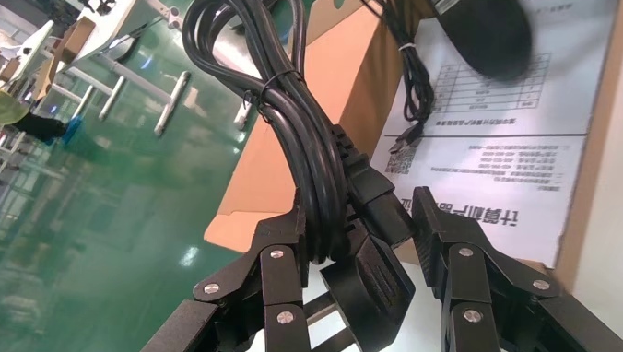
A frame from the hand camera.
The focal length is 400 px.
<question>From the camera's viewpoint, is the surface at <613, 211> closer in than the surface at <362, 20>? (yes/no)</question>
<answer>yes</answer>
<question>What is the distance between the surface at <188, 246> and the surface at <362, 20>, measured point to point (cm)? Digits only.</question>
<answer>168.6</answer>
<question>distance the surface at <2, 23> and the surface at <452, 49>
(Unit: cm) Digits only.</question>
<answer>518.5</answer>
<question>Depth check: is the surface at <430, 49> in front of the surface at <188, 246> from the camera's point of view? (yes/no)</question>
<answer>yes</answer>
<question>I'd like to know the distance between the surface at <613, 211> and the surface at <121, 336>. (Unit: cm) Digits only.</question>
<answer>214.4</answer>
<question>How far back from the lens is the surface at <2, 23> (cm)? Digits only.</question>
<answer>421.4</answer>
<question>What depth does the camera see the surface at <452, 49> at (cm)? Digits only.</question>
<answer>34.4</answer>
